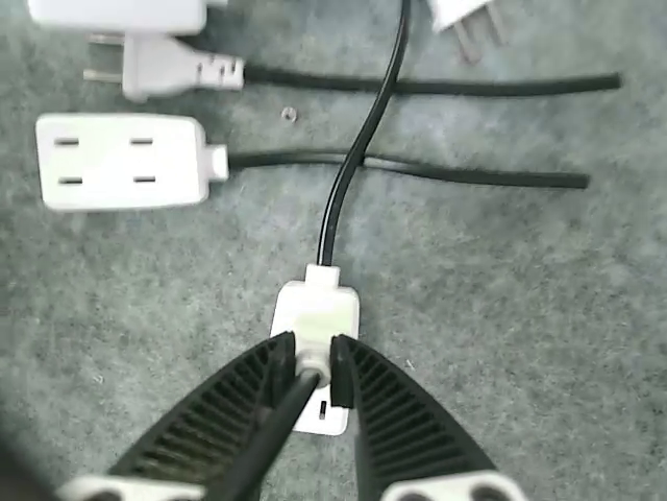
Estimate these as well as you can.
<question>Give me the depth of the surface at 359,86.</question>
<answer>The distance between the lens and the surface at 359,86 is 17.1 cm.</answer>
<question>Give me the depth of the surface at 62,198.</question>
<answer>The distance between the lens and the surface at 62,198 is 15.7 cm.</answer>
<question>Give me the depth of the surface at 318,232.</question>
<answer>The distance between the lens and the surface at 318,232 is 17.8 cm.</answer>
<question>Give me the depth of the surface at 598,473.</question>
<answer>The distance between the lens and the surface at 598,473 is 19.4 cm.</answer>
